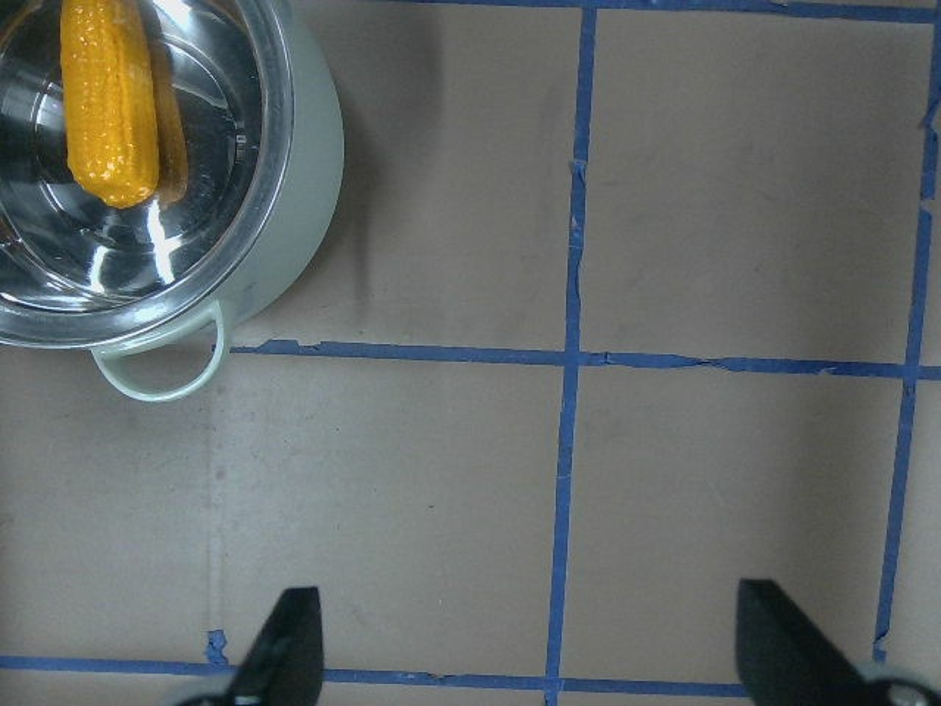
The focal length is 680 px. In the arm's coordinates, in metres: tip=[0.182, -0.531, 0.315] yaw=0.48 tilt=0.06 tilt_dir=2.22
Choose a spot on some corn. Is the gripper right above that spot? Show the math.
Corn: at (106, 58)
Going straight down, the gripper lands at: (497, 420)
Error right in the image ~ -0.212 m
Error up in the image ~ 0.218 m
Image right, in the arm's axes = (cos(yaw), sin(yaw)) = (cos(0.48), sin(0.48)) = (0.887, 0.462)
Image up, in the arm's axes = (-sin(yaw), cos(yaw)) = (-0.462, 0.887)
Move = error right * image right + error up * image up = -0.212 * (0.887, 0.462) + 0.218 * (-0.462, 0.887) = (-0.289, 0.095) m
Target = tip + move = (0.182, -0.531) + (-0.289, 0.095) = (-0.107, -0.436) m
Length of the move = sqrt((-0.289)**2 + 0.095**2) = 0.304 m
Lined up (within 0.02 m)? 0.304 >= 0.02, so no
